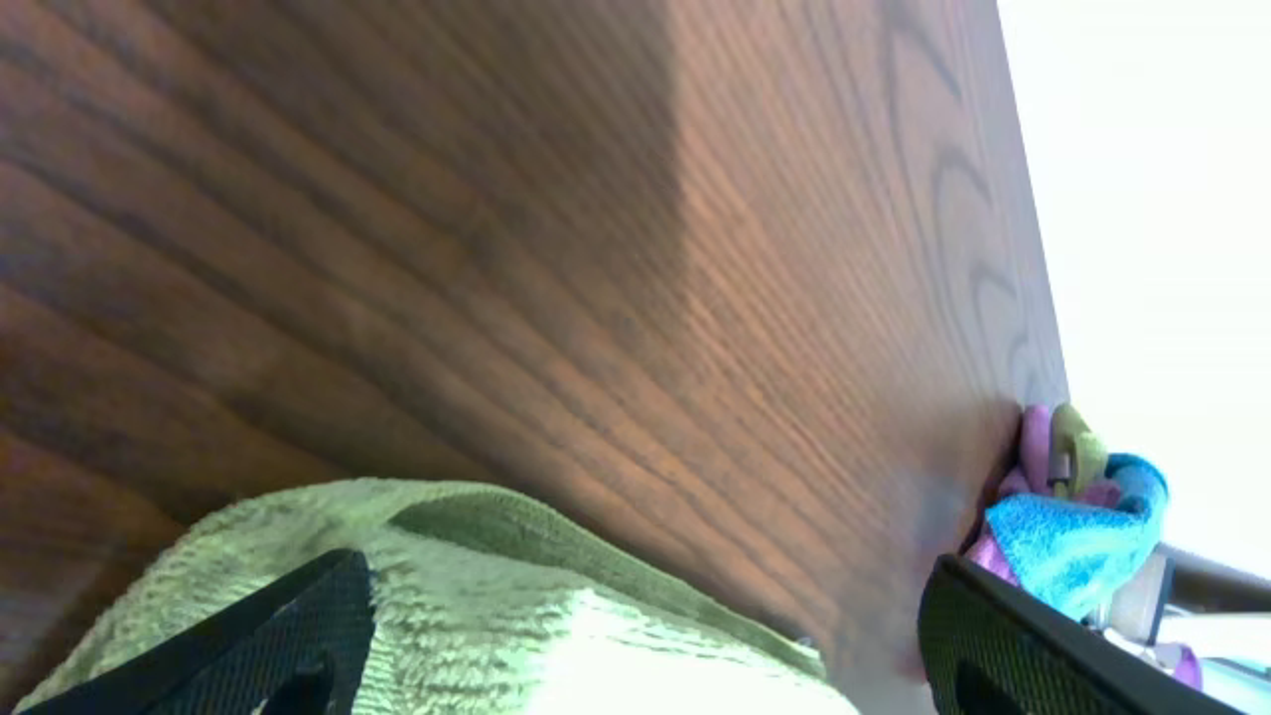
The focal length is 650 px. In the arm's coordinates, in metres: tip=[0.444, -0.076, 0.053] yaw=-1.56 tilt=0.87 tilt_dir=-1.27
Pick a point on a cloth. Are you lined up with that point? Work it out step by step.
Cloth: at (509, 572)
Going straight down, the gripper lands at: (426, 477)
Error right in the picture ≈ 0.008 m
Error up in the picture ≈ -0.018 m
Picture right, in the arm's axes = (cos(yaw), sin(yaw)) = (cos(-1.56), sin(-1.56)) = (0.011, -1.000)
Picture up, in the arm's axes = (-sin(yaw), cos(yaw)) = (1.000, 0.011)
Move = error right · picture right + error up · picture up = 0.008 · (0.011, -1.000) + (-0.018) · (1.000, 0.011) = (-0.018, -0.008) m
New position = tip + move = (0.444, -0.076) + (-0.018, -0.008) = (0.426, -0.084) m
Length of the move = √((-0.018)² + (-0.008)²) = 0.01970 m
Lined up (within 0.02 m)? 0.01970 < 0.02, so yes
